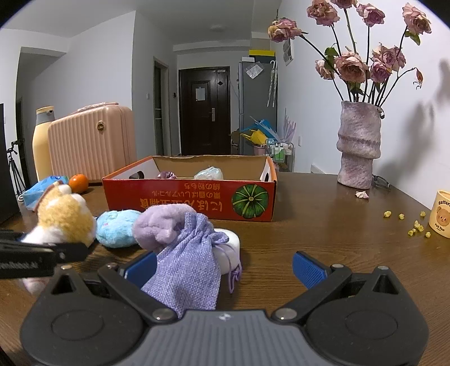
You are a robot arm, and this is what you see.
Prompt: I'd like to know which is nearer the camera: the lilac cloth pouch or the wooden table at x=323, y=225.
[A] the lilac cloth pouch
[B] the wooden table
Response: A

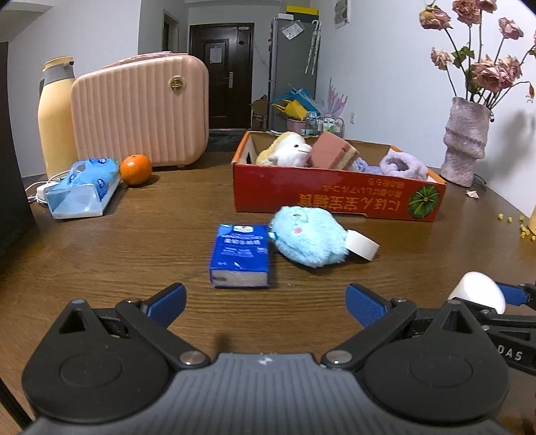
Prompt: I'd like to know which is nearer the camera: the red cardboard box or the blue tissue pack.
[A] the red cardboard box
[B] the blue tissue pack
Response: B

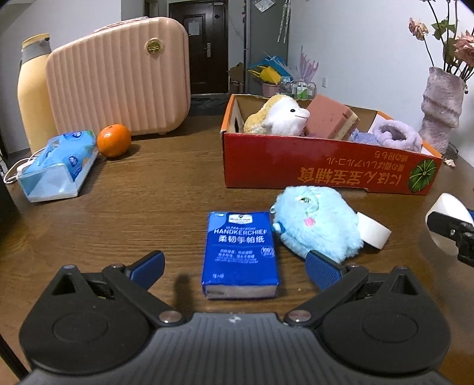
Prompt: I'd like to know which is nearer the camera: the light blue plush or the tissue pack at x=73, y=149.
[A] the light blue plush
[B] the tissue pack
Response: A

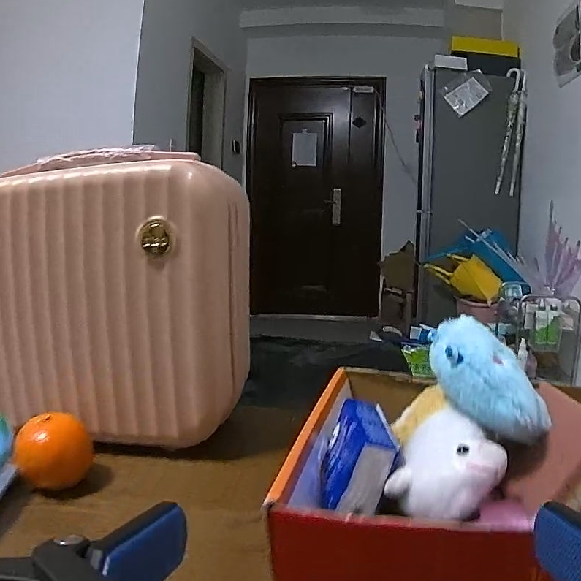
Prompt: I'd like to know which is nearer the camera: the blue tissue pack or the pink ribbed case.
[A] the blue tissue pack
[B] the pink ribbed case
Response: A

